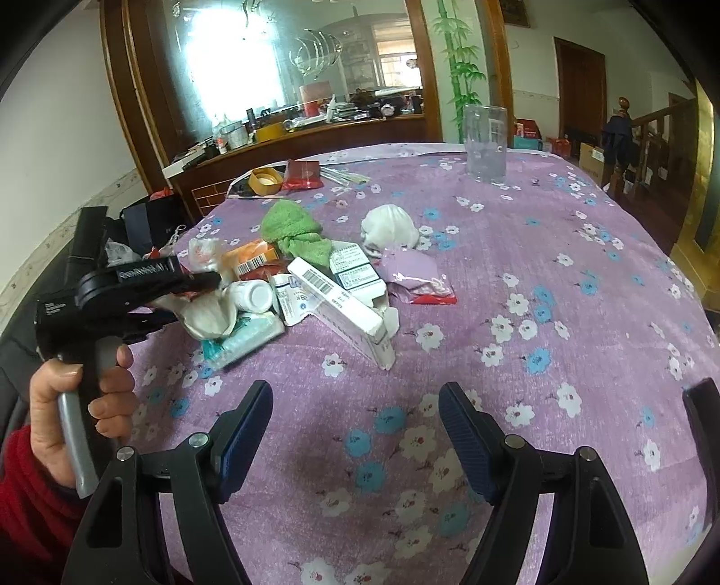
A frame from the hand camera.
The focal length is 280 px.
the depth at the point at column 154, row 164? (in cm) Just the number.
109.3

how far apart the red packet located at column 306, row 173 and the long white box located at column 342, row 311
(in cm) Just the number.
48.0

Is the purple pouch located at column 414, row 272 in front of the red packet located at column 306, row 173, as seen from the camera?
yes

What depth would a depth sensor at the camera report for the crumpled white mask located at column 389, row 225? (in cm) Just the number.
28.1

What's the 3D distance the purple pouch located at column 414, row 272 to the purple flowered cloth located at column 563, row 279? (in cm) Just the number.
17.0

Camera-wise, the tape roll located at column 266, row 180 or the point at column 360, row 131, which is closer?
tape roll located at column 266, row 180

What depth does the camera see the long white box located at column 342, row 311 at? (in cm) Just the number.
18.5

